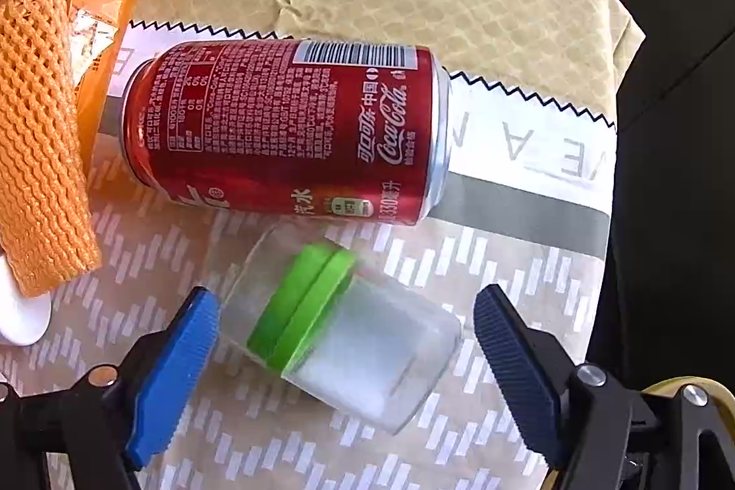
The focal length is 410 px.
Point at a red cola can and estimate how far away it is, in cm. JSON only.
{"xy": [285, 133], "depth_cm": 12.0}
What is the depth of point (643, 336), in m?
0.624
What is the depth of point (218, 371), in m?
0.153
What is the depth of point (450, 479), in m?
0.136
